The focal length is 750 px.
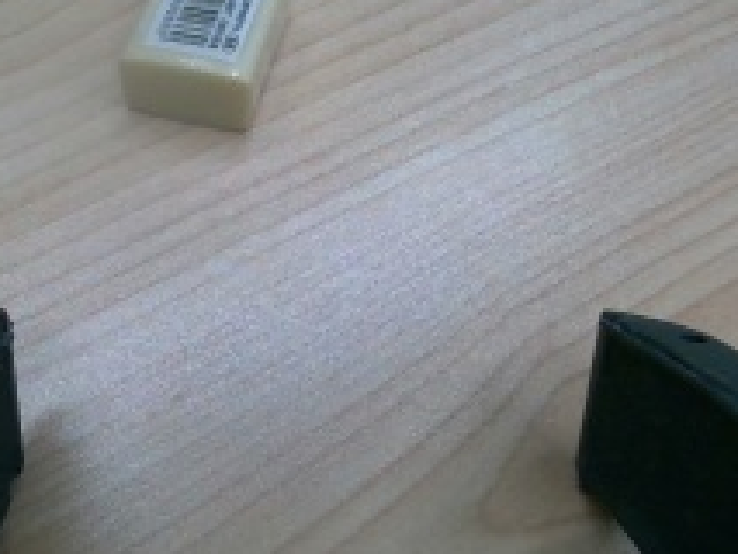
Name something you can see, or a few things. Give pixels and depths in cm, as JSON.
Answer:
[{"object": "small eraser", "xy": [206, 29], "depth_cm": 12.5}]

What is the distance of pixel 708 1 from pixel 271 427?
127 mm

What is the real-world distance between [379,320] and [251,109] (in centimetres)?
4.2

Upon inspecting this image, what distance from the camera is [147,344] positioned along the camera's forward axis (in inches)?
4.27

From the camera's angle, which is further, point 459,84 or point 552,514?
point 459,84

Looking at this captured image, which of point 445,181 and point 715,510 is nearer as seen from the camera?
point 715,510

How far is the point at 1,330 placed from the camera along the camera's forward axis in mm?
80

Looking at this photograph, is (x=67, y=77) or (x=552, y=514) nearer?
(x=552, y=514)

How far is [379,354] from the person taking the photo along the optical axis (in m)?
0.114

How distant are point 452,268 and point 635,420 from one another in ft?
0.144

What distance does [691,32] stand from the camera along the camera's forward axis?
16.2cm

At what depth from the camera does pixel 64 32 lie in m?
0.138

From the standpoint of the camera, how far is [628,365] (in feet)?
0.288

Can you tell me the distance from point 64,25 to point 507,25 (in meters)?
0.086

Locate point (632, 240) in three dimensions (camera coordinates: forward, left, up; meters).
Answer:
(0.133, -0.042, 0.006)

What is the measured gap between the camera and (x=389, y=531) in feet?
0.331

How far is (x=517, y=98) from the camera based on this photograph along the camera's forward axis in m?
0.146

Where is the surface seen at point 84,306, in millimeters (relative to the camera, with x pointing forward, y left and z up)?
(110, 44, -4)
